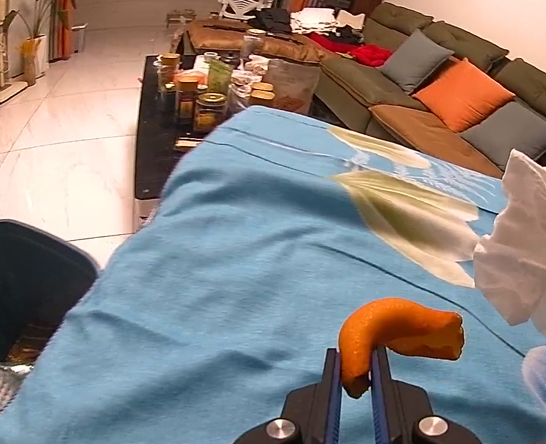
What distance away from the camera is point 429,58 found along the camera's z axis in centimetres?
190.0

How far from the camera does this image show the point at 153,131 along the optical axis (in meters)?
1.020

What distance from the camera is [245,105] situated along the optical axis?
1.029 meters

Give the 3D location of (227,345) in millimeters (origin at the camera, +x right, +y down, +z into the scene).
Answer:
(-24, 60, 171)

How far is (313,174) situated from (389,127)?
138.7cm

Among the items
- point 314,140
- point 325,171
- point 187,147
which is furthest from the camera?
point 187,147

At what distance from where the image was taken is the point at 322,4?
3120mm

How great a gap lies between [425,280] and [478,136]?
1.615 m

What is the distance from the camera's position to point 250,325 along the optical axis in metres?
0.185

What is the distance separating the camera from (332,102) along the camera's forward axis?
210.3 centimetres

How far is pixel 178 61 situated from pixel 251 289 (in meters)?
1.249

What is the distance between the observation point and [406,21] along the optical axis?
234.6 centimetres

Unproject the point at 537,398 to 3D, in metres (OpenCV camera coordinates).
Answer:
(0.166, 0.112, 0.164)

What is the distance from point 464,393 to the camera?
0.162 meters

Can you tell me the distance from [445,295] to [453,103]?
181.7 cm

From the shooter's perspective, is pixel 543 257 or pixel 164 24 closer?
pixel 543 257

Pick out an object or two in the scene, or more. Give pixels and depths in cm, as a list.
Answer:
- curled orange peel (397,333): 12.0 cm
- blue tablecloth (233,263): 21.8 cm

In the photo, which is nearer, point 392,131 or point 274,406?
point 274,406
